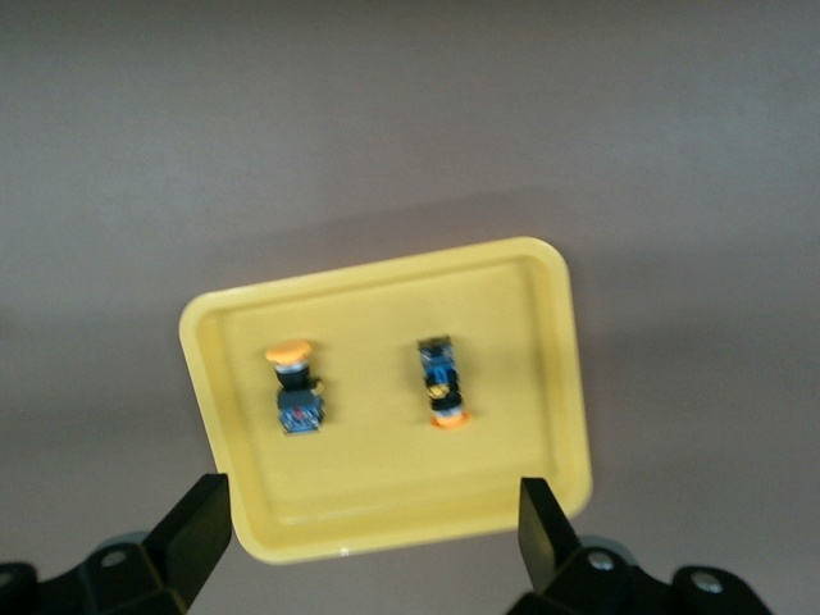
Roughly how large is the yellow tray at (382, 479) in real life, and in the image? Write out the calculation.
Physical size ~ 33.2 cm
Opposite edges: (208, 436), (578, 371)
Size in pixels = sqrt((578 - 208)**2 + (436 - 371)**2) = 376 px
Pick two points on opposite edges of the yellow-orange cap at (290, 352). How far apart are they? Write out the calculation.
Physical size ~ 3.7 cm
Opposite edges: (268, 360), (309, 346)
Size in pixels = sqrt((309 - 268)**2 + (360 - 346)**2) = 43 px
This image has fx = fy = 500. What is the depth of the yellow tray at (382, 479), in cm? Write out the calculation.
Distance from the camera = focal length * physical size / size in pixels = 500 * 33.2 / 376 = 44.1 cm
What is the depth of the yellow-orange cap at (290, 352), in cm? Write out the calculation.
Distance from the camera = focal length * physical size / size in pixels = 500 * 3.7 / 43 = 43.0 cm
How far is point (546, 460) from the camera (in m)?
0.476
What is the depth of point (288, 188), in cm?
42.5
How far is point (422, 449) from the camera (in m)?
0.474
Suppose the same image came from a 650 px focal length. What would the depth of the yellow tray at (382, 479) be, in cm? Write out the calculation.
Distance from the camera = focal length * physical size / size in pixels = 650 * 33.2 / 376 = 57.4 cm
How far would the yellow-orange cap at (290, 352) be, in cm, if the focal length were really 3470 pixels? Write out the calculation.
Distance from the camera = focal length * physical size / size in pixels = 3470 * 3.7 / 43 = 298.6 cm
